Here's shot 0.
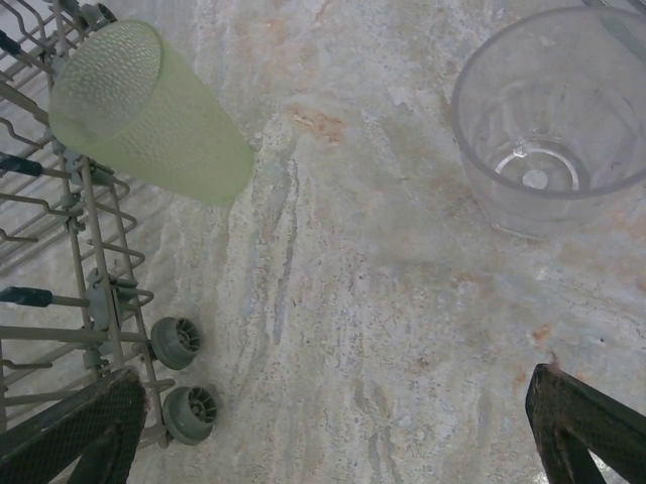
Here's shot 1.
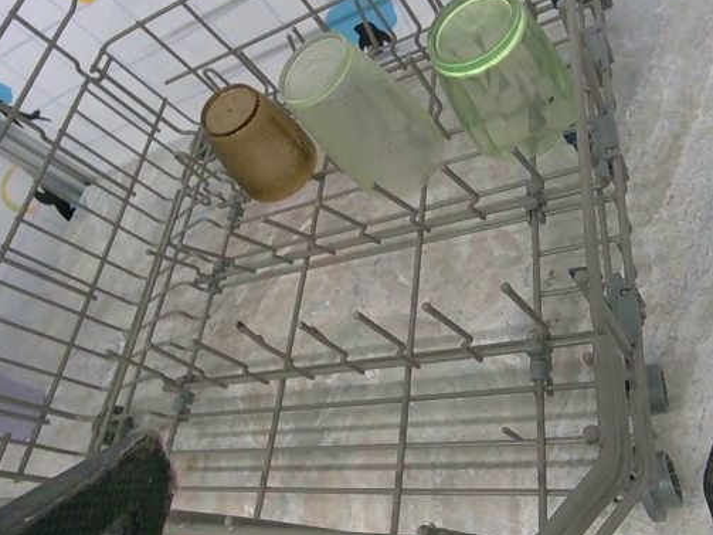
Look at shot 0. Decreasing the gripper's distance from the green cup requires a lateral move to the left.
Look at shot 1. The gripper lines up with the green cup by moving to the right.
